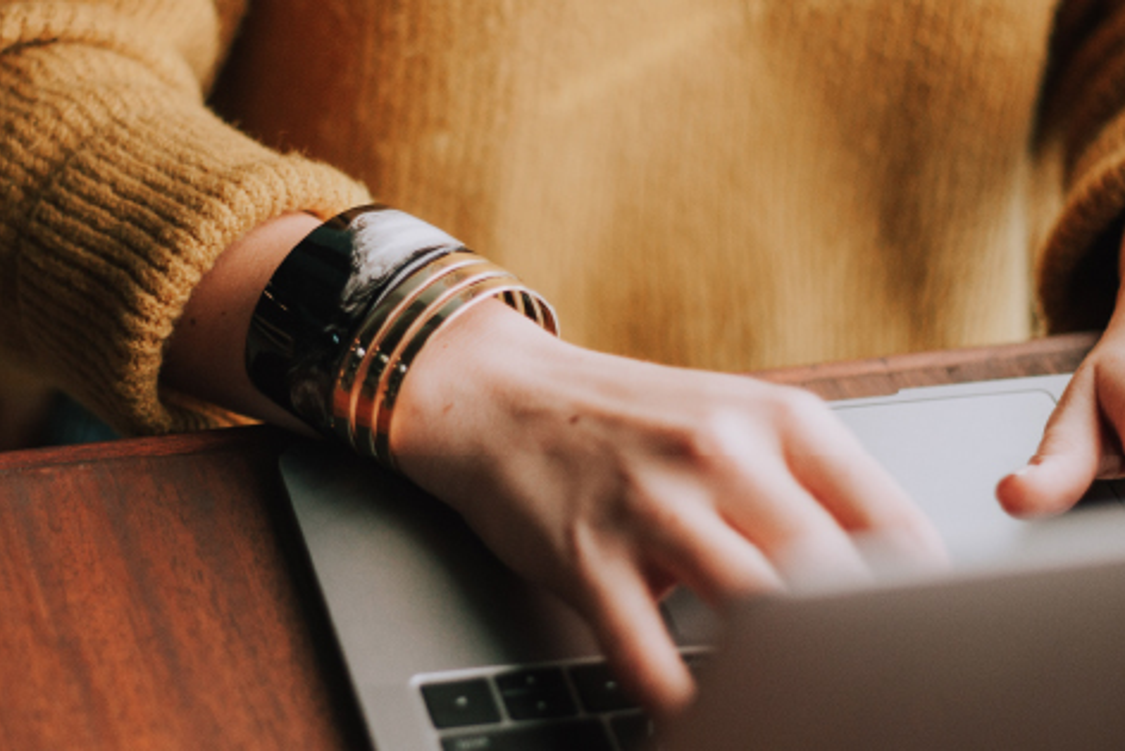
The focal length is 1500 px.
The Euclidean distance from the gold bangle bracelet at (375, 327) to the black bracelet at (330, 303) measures 1.5 centimeters.
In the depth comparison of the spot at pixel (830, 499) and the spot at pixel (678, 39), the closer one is the spot at pixel (830, 499).
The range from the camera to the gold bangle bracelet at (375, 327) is 42.2 centimeters.
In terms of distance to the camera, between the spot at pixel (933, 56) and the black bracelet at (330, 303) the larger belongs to the spot at pixel (933, 56).
